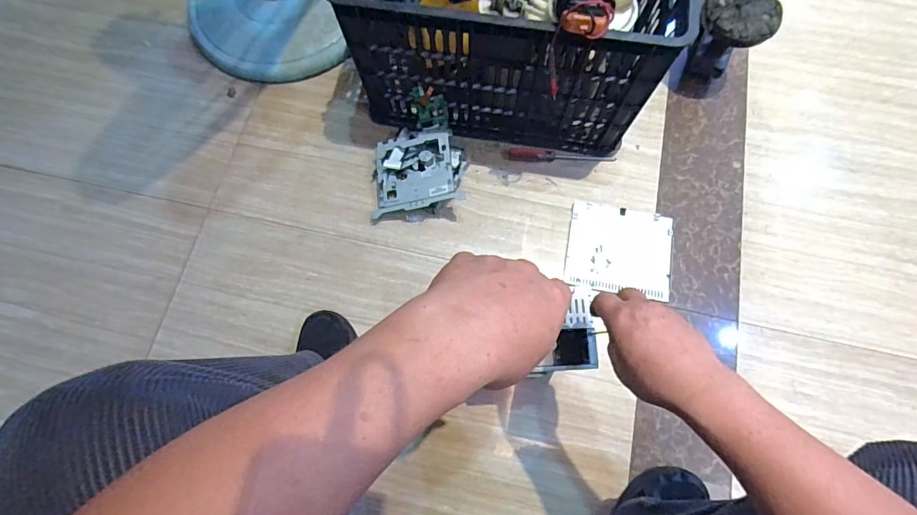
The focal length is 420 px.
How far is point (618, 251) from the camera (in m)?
0.74
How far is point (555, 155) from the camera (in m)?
0.78
